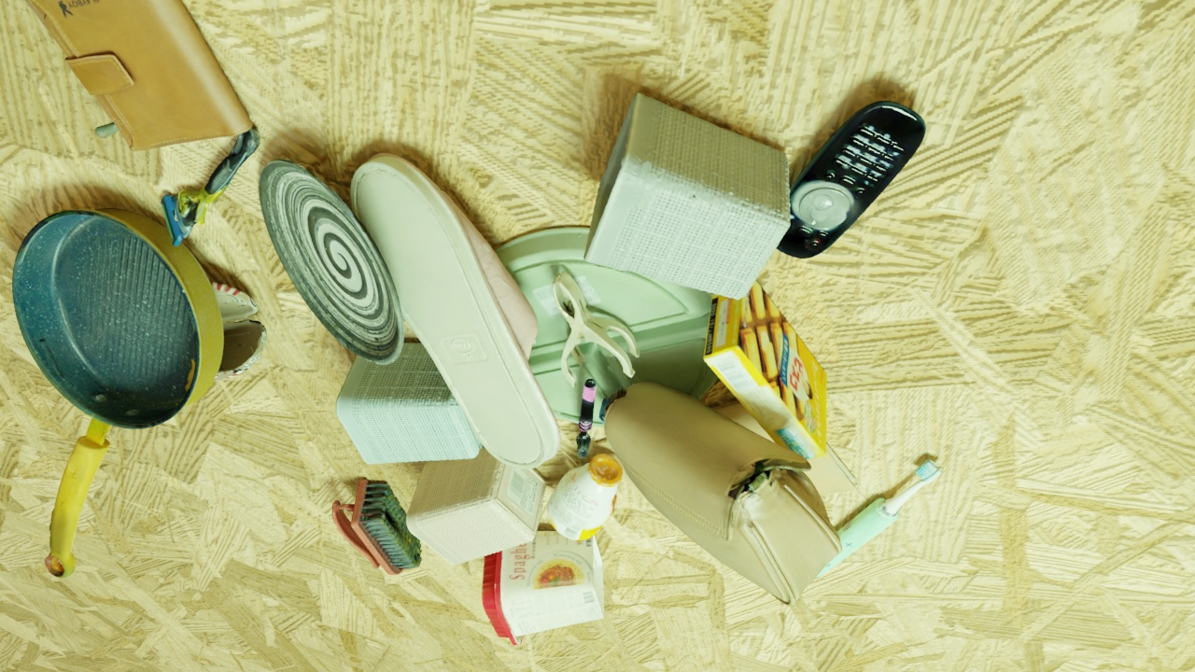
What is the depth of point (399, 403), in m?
0.743
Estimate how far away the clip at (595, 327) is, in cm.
67.7
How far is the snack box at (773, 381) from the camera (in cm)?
66.8
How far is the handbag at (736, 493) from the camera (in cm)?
68.3
